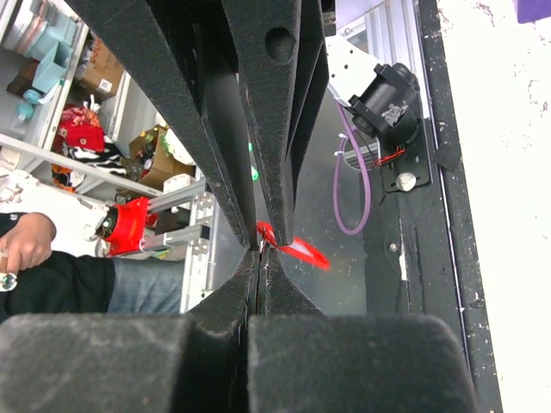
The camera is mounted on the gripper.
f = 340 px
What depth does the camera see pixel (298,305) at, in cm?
About 8 cm.

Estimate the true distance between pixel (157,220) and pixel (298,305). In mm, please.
About 956 mm.

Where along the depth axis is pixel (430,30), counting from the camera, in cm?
About 57 cm.

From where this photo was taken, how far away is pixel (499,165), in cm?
About 44 cm.

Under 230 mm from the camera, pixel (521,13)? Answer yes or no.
No.

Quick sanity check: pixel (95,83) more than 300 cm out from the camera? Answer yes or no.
No.

